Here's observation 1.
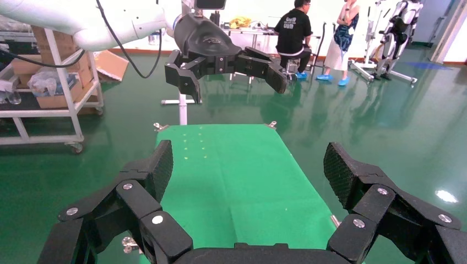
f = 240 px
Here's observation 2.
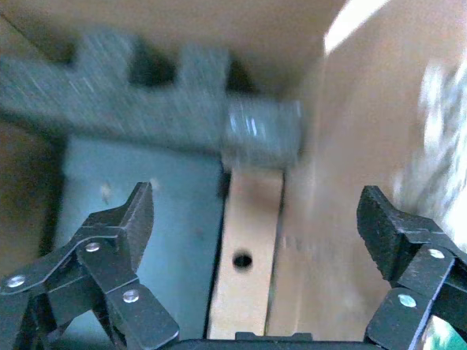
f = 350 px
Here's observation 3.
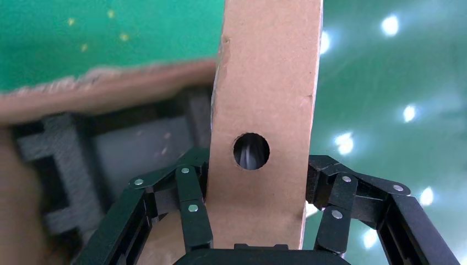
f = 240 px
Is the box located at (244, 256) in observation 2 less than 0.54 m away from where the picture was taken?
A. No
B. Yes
B
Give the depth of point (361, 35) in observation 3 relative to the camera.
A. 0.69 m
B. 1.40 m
A
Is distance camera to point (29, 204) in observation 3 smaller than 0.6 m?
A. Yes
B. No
A
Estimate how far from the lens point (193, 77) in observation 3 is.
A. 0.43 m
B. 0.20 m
A
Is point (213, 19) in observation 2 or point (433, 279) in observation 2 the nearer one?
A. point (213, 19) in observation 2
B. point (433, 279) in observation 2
B
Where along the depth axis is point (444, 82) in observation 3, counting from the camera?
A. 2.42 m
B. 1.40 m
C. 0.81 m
C
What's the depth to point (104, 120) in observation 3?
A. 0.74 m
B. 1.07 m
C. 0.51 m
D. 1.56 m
C
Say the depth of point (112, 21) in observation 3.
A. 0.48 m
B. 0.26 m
A
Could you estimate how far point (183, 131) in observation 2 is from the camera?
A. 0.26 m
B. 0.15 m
A
